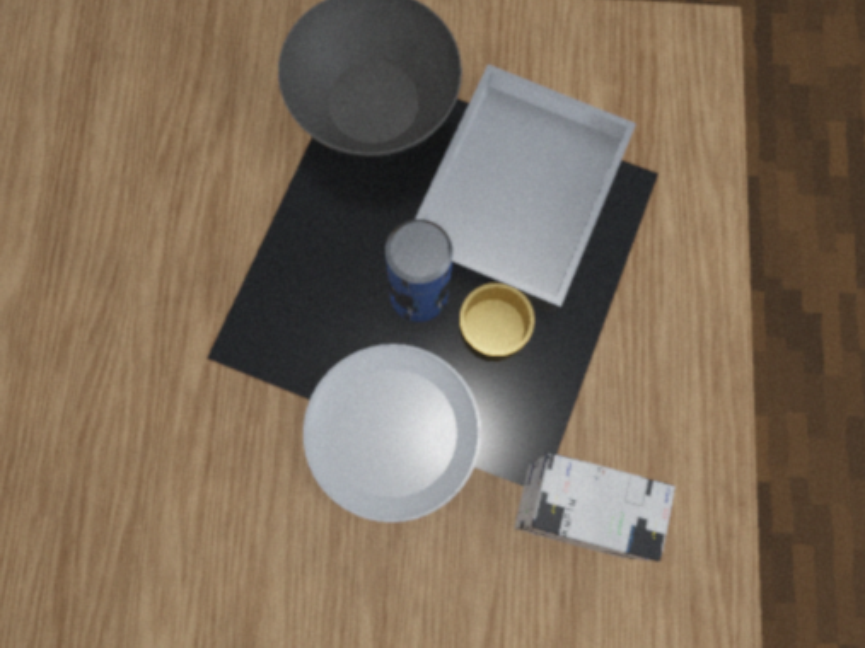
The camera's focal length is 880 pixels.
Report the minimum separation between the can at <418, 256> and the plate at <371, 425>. 2.5 centimeters
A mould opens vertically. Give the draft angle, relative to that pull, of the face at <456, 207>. 90°
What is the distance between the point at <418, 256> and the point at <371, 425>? 18.0 centimeters
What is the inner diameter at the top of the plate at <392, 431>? 15.2 centimeters
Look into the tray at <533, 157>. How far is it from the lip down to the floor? 2.7 centimeters
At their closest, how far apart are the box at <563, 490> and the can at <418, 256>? 15.8 centimeters
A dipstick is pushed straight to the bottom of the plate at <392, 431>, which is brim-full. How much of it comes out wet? 1.0 centimeters
